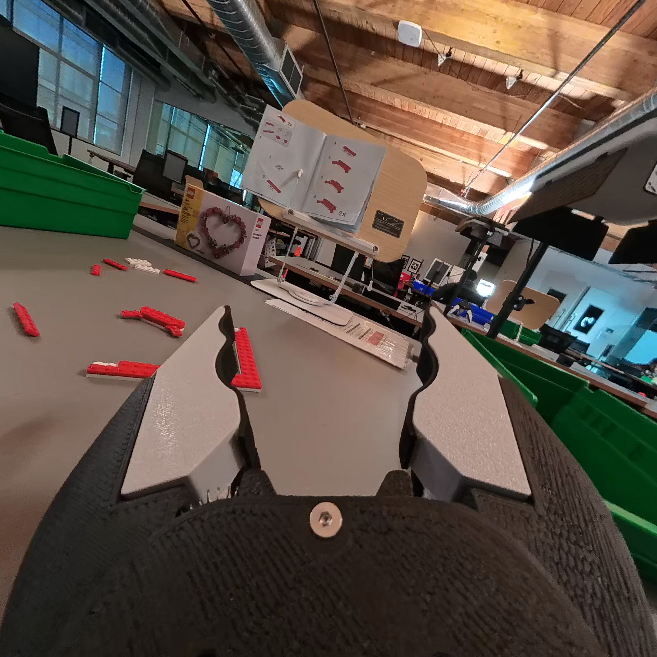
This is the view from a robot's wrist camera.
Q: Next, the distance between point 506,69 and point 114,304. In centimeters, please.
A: 481.1
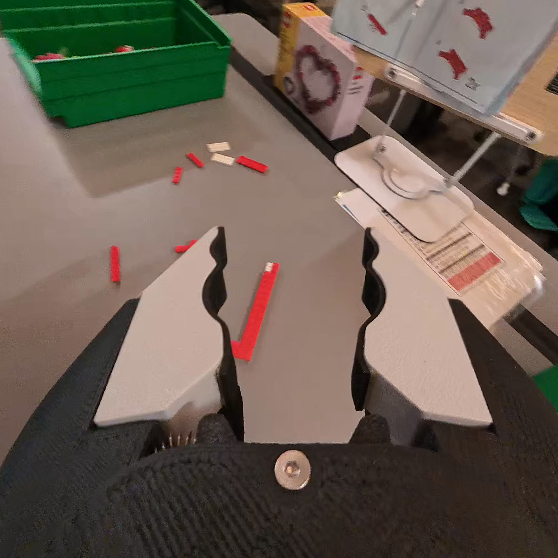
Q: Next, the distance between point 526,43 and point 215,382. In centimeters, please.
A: 42.6
